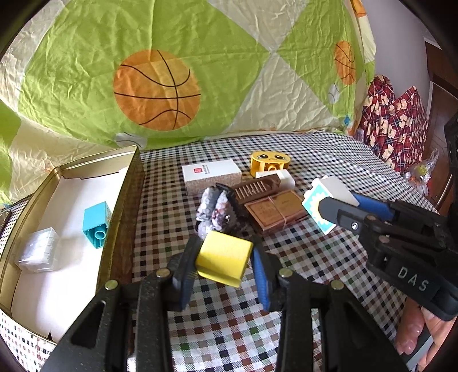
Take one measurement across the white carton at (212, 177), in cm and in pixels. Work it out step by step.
Physical size ~ 7.7 cm
Edge pixels: (184, 182), (241, 172)
Size in the image = sqrt((241 - 184)**2 + (182 - 172)**2) = 58 px
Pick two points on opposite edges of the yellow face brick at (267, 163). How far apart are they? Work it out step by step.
Physical size ~ 6.1 cm
Edge pixels: (250, 163), (289, 163)
Size in the image = 289 - 250 = 39 px
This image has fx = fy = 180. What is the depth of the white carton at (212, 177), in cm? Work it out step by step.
Distance = focal length * physical size / size in the image = 180 * 7.7 / 58 = 23.9 cm
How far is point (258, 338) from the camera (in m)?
0.10
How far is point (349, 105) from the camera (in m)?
0.42
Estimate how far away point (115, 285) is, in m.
0.06
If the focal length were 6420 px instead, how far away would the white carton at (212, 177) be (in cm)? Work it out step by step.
Distance = focal length * physical size / size in the image = 6420 * 7.7 / 58 = 852.3 cm
